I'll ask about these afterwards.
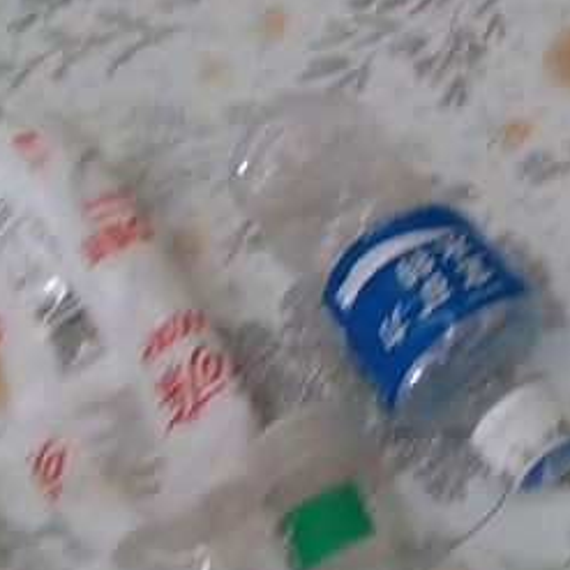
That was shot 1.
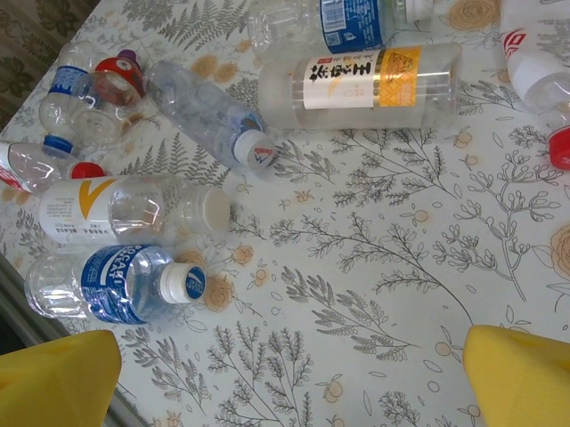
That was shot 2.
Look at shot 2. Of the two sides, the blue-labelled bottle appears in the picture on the left.
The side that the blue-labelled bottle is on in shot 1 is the right.
